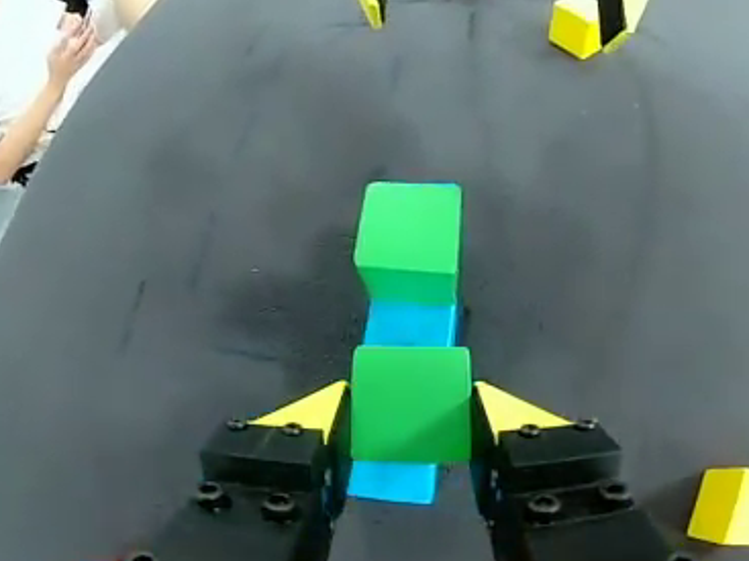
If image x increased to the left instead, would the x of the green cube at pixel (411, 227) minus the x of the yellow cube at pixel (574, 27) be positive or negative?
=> Positive
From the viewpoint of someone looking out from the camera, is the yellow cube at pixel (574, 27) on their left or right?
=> Right
